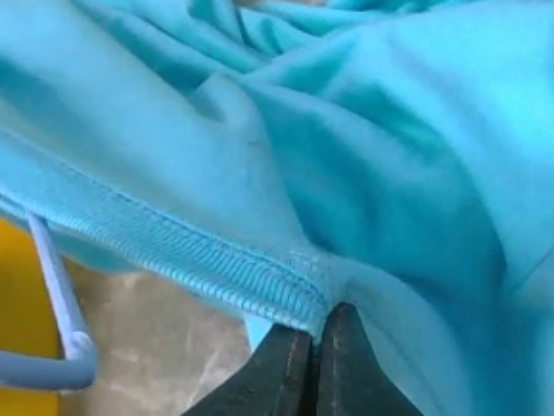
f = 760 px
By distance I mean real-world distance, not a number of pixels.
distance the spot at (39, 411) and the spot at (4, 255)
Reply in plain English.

About 89 millimeters, straight-line.

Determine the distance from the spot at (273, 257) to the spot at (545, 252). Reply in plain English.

It comes to 94 millimeters.

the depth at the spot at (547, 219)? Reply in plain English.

About 201 millimeters.

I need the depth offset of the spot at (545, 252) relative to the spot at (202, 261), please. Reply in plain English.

The gap is 56 millimeters.

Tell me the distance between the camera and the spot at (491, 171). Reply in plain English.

The depth is 212 millimeters.

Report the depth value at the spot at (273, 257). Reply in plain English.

144 millimeters, roughly.

